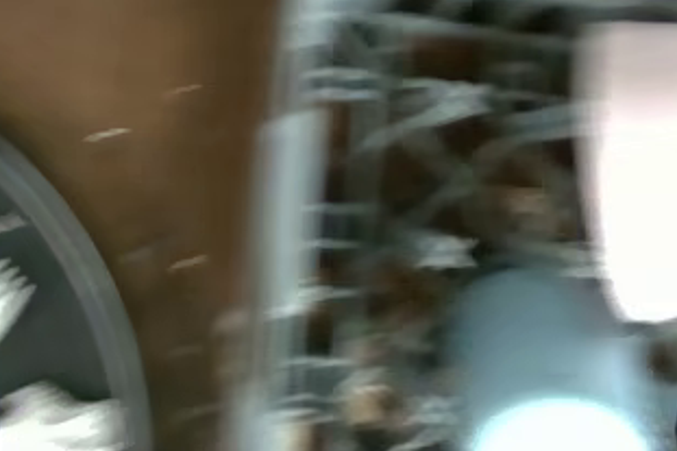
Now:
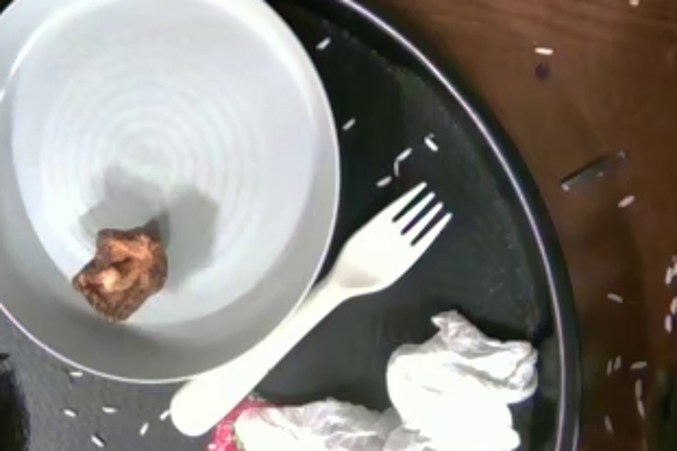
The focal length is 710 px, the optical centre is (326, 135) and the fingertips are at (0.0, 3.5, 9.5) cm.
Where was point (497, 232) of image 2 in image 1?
[76, 301]
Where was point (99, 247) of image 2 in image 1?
out of view
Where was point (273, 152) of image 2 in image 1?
out of view
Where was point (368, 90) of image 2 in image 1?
out of view
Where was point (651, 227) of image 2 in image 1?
[209, 284]
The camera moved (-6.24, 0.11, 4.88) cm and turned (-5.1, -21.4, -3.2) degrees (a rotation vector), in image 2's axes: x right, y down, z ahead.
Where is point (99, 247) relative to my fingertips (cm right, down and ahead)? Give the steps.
In image 1: out of view, so can't triangulate
Depth ≈ 30.4 cm
Right of the camera = (x − centre x) × depth / focal length = (99 − 326) × 30.4 / 710 = -9.7 cm
Down from the camera = (y − centre y) × depth / focal length = (247 − 135) × 30.4 / 710 = 4.8 cm
Offset = (right, down, depth) − fingertips = (-9.7, 4.8, 30.4) − (0.0, 3.5, 9.5) = (-9.7, 1.3, 20.9) cm
If I closed now, would that point be between the fingertips? no
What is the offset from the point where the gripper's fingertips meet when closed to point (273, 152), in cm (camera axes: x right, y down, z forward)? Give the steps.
In image 1: out of view, so can't triangulate
Depth ≈ 30.9 cm
Right of the camera = (x − centre x) × depth / focal length = (273 − 326) × 30.9 / 710 = -2.3 cm
Down from the camera = (y − centre y) × depth / focal length = (152 − 135) × 30.9 / 710 = 0.7 cm
Offset = (right, down, depth) − fingertips = (-2.3, 0.7, 30.9) − (0.0, 3.5, 9.5) = (-2.3, -2.8, 21.4) cm
If I closed now, would that point be between the fingertips? no
